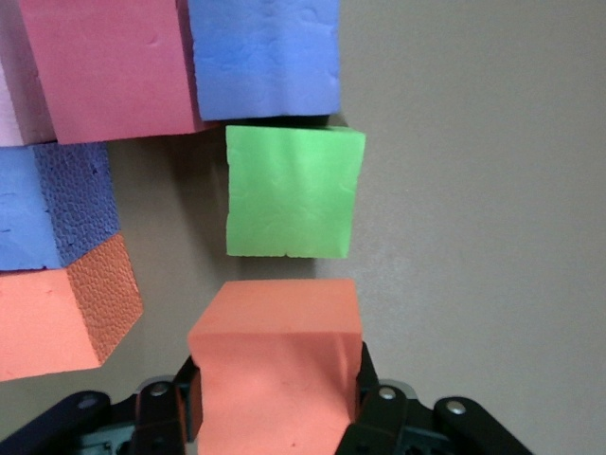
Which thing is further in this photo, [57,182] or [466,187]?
[466,187]

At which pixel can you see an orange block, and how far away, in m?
[276, 366], 0.125 m

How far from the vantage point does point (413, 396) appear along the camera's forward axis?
13.7cm

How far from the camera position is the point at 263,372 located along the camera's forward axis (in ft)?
0.413

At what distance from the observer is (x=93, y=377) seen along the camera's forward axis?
0.265 metres

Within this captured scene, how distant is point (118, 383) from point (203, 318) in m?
0.182

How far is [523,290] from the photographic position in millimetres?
249

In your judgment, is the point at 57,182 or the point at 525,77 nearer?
the point at 57,182

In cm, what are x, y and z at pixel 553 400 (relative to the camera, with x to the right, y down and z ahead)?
(19.1, 13.0, 28.0)

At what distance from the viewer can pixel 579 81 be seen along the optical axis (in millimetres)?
206

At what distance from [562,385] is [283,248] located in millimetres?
254

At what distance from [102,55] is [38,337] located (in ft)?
0.436

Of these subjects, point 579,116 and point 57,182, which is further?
point 579,116

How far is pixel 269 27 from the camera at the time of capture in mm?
142

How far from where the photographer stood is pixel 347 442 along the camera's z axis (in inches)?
3.35

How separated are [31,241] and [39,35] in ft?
0.272

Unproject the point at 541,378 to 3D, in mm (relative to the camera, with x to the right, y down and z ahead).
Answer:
(177, 110, 273)

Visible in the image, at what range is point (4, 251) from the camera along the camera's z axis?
0.158 metres
